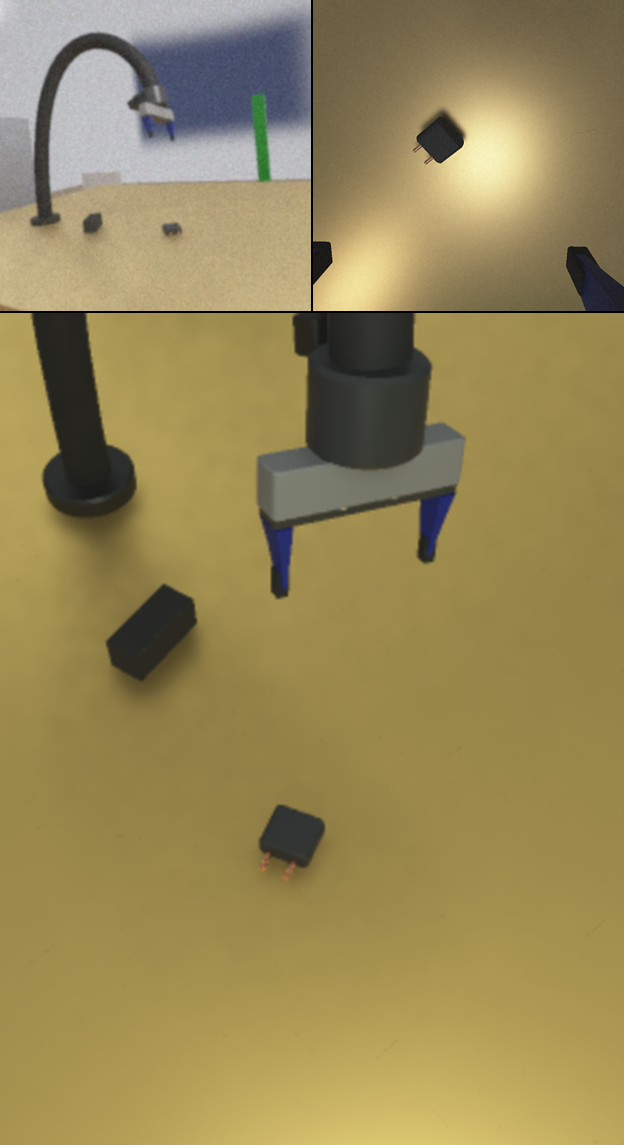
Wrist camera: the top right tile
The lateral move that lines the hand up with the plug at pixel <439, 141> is 3.4 cm left.
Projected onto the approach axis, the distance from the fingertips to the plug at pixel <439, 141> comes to 21.2 cm.
